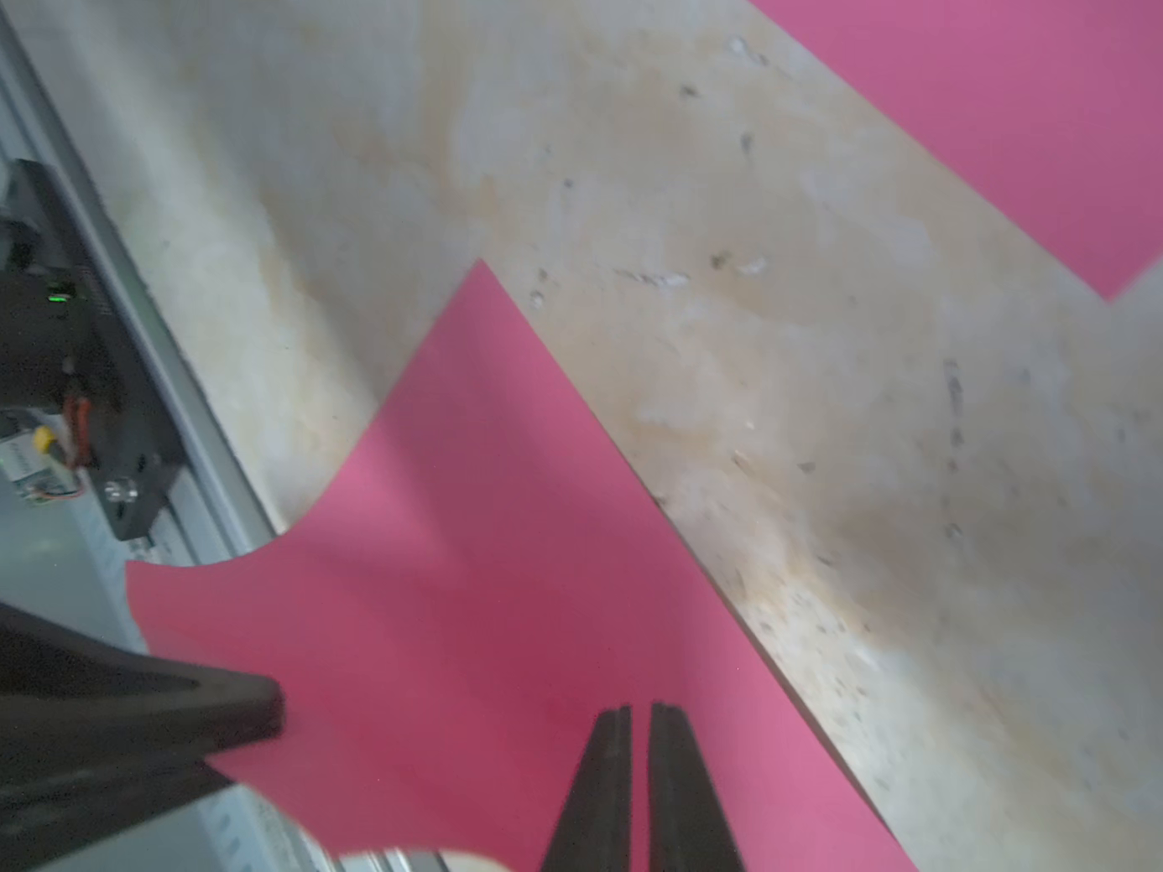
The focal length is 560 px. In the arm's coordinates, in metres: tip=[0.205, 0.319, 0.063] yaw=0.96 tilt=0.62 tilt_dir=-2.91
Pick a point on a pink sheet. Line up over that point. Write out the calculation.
Pink sheet: pixel (483, 594)
Going straight down, the gripper lands at: (745, 603)
Error right in the image: about -0.088 m
Error up in the image: about -0.015 m
Image right, in the arm's axes = (cos(yaw), sin(yaw)) = (cos(0.96), sin(0.96)) = (0.574, 0.819)
Image up, in the arm's axes = (-sin(yaw), cos(yaw)) = (-0.819, 0.574)
Move = error right * image right + error up * image up = -0.088 * (0.574, 0.819) + (-0.015) * (-0.819, 0.574) = (-0.038, -0.081) m
Goal = tip + move = (0.205, 0.319) + (-0.038, -0.081) = (0.167, 0.238) m
Length of the move = sqrt((-0.038)^2 + (-0.081)^2) = 0.089 m
Lined up before moving (within 0.02 m)? 0.089 >= 0.02, so no
